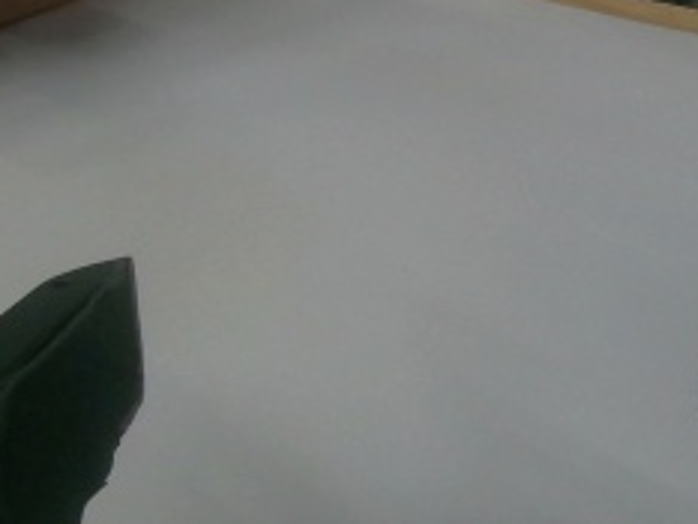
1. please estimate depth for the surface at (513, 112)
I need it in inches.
It's roughly 12.9 inches from the lens.
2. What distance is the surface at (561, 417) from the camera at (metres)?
0.195 metres, roughly.
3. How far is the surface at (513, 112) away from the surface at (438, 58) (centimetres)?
My estimate is 7.0 centimetres.
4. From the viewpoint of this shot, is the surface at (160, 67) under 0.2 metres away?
no
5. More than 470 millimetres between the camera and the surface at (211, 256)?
no
